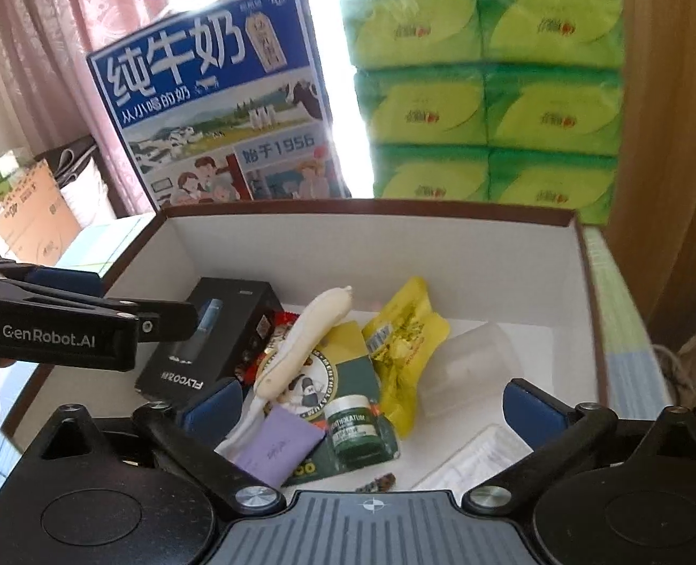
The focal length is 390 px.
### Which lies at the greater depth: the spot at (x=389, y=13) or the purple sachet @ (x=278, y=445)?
the spot at (x=389, y=13)

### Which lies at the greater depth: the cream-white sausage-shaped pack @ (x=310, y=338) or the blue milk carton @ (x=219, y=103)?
the blue milk carton

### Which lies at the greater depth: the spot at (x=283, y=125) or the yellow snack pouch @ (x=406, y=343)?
the spot at (x=283, y=125)

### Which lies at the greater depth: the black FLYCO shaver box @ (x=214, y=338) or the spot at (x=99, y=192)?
the spot at (x=99, y=192)

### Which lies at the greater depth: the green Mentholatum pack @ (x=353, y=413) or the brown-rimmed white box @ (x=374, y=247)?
the brown-rimmed white box

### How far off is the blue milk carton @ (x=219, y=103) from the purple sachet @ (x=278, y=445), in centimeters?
approx. 30.9 centimeters

